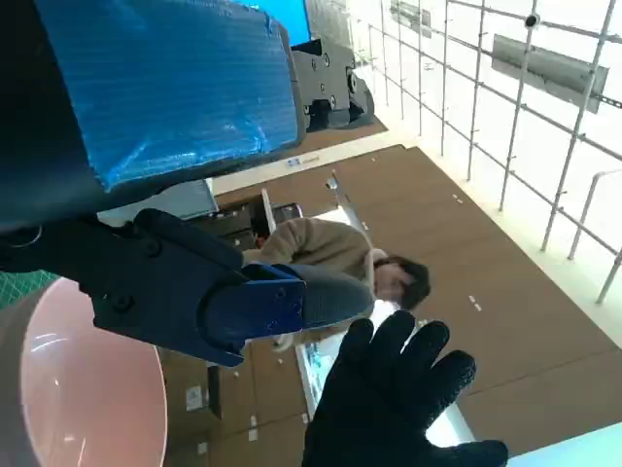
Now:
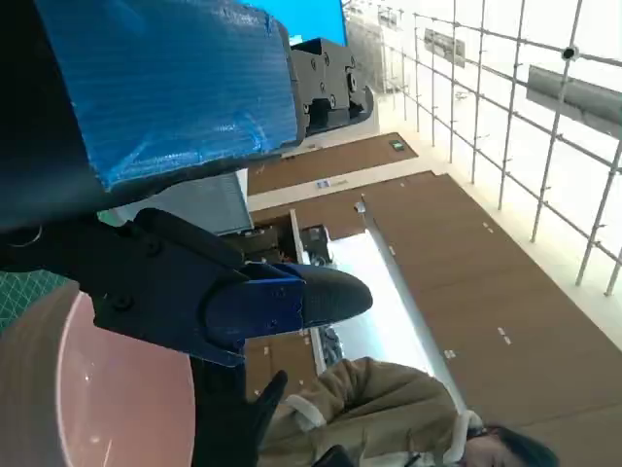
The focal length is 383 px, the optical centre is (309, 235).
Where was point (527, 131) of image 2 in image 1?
[492, 101]
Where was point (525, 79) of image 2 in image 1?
[490, 48]
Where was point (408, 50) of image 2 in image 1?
[375, 21]
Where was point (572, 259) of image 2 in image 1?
[538, 226]
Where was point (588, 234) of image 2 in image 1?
[552, 201]
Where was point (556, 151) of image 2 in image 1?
[521, 120]
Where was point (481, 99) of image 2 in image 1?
[448, 70]
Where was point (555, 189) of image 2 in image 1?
[520, 158]
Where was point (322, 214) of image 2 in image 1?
[294, 192]
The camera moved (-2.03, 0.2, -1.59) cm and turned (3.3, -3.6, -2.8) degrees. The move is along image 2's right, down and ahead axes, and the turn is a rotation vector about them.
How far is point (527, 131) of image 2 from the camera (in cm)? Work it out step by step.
Same point in image 1: (492, 101)
Lens distortion: small
Corrected for the turn = (492, 101) rotated by (-3.3, 3.6, 2.8) degrees = (525, 131)
Disparity in x = 525 - 527 = -2 px, too small to triangulate
Depth by eye ≈ 319.2 cm
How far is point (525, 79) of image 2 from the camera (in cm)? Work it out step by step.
Same point in image 1: (490, 48)
Lens distortion: small
Corrected for the turn = (490, 48) rotated by (-3.3, 3.6, 2.8) degrees = (524, 79)
Disparity in x = 524 - 525 = -1 px, too small to triangulate
Depth by eye ≈ 307.6 cm
